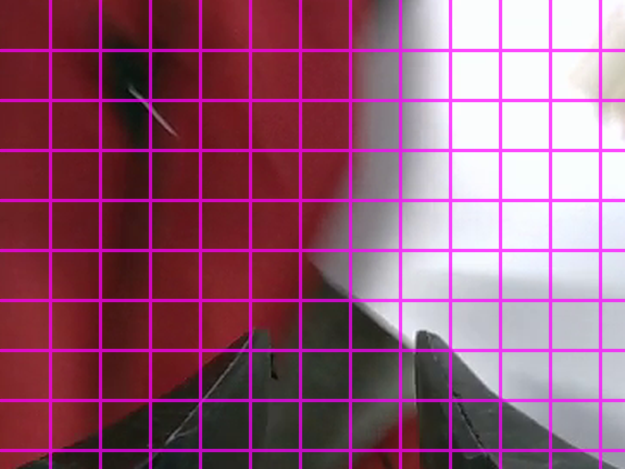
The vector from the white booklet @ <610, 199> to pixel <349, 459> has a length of 12.8 cm.
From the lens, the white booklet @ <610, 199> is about 18.2 cm away.
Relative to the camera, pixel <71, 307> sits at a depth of 21.1 cm.
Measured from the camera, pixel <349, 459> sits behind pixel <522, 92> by 4.5 cm.
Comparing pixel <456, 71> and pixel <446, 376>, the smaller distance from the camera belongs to pixel <446, 376>.
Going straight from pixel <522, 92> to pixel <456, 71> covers 2.1 cm.
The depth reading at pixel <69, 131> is 20.4 cm.
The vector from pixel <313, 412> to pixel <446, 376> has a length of 14.4 cm.
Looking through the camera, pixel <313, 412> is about 24.7 cm away.
